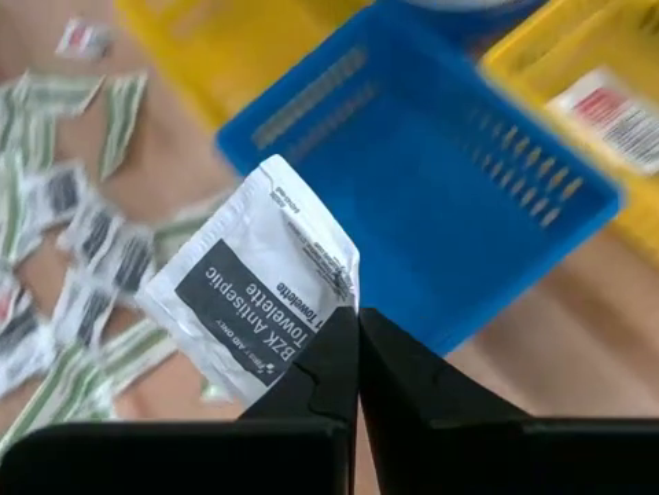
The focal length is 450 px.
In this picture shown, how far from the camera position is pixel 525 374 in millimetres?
211

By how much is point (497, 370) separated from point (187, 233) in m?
0.195

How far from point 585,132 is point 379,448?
21.7 centimetres

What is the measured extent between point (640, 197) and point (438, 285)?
0.308ft

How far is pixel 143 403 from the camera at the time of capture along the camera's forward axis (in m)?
0.255

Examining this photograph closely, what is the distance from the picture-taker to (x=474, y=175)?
242mm

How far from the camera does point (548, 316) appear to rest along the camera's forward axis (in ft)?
0.708

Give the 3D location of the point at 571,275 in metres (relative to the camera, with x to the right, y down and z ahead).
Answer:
(0.118, 0.014, 0.219)

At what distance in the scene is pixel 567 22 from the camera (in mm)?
211

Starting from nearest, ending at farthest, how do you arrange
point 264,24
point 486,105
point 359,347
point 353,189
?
point 359,347, point 486,105, point 353,189, point 264,24

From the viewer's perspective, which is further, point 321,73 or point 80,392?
point 80,392

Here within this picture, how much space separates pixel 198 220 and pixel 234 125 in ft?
0.258

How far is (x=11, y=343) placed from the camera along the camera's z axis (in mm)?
288

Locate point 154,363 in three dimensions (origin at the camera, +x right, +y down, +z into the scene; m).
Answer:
(-0.104, 0.069, 0.259)

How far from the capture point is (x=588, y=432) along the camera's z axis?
1.38 inches

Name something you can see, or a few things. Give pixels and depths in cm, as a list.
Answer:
- yellow plastic bin [640, 151]: 22.2 cm
- small blue plastic bin [448, 179]: 24.5 cm

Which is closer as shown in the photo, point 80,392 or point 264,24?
point 80,392

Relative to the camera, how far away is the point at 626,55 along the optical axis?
239 millimetres
